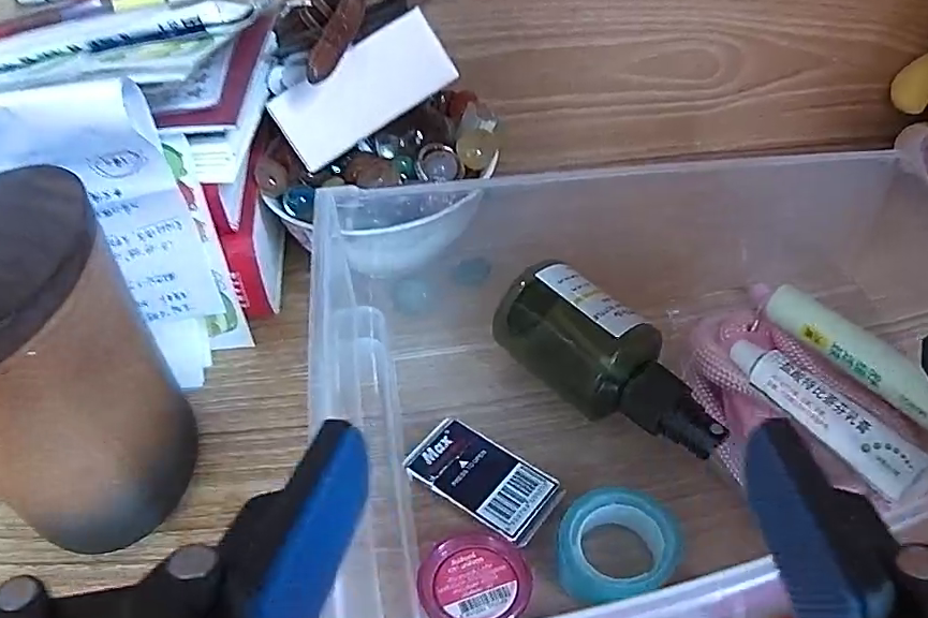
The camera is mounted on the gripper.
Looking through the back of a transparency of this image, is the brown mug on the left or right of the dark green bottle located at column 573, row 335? right
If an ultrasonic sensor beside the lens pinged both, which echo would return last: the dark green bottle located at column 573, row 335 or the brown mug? the dark green bottle
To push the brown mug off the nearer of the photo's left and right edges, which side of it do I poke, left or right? right
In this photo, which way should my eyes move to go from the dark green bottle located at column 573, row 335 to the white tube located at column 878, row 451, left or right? right
